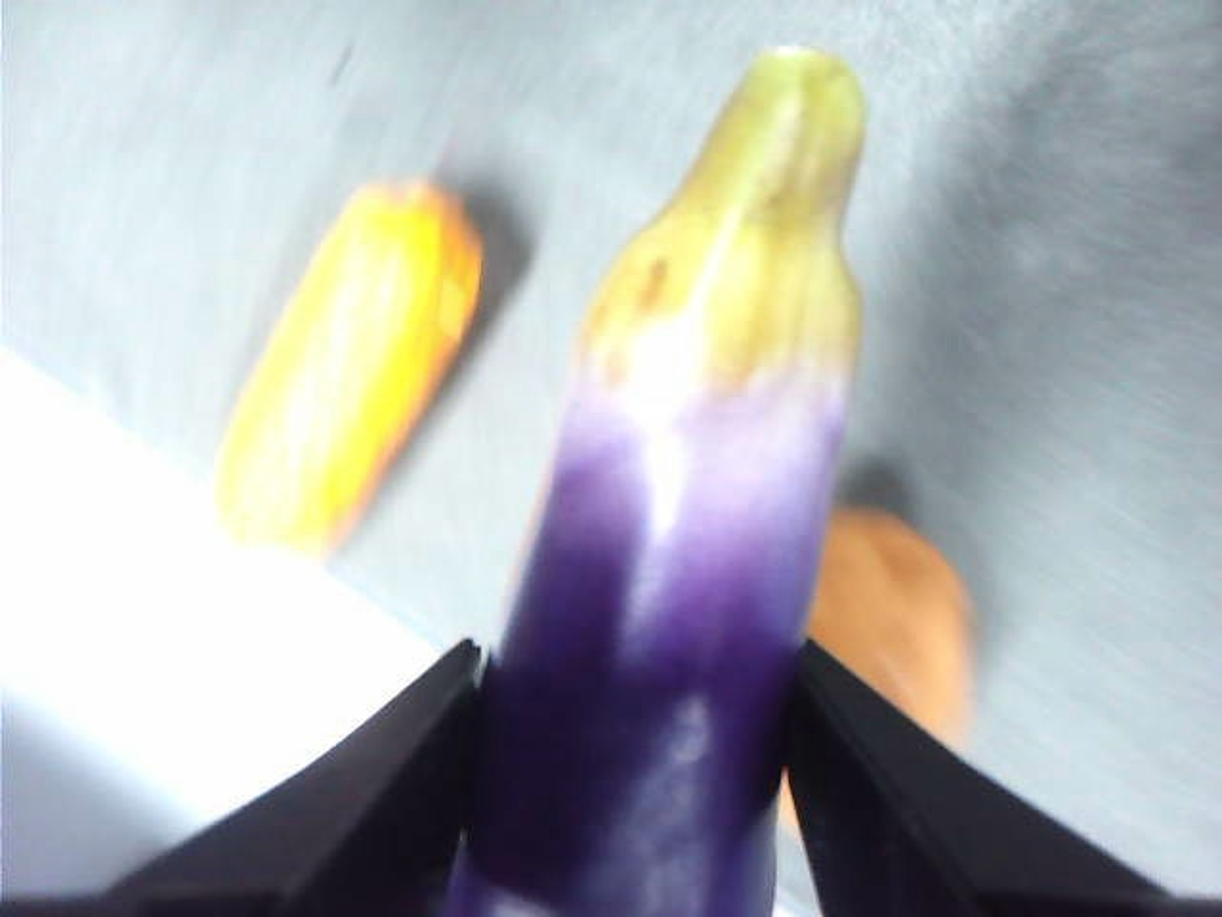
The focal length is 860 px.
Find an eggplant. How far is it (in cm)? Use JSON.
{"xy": [638, 677], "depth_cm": 9.3}
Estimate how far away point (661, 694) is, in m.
0.092
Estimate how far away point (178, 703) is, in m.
0.321
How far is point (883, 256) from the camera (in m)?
0.256
